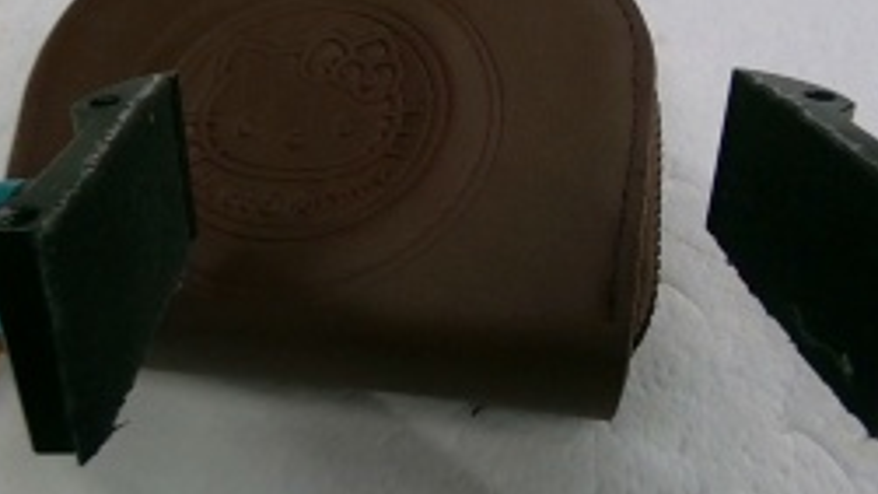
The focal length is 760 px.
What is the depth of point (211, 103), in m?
0.13
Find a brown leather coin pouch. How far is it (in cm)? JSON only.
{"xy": [411, 54], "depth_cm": 12.7}
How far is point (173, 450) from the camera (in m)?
0.12
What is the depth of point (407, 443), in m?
0.12
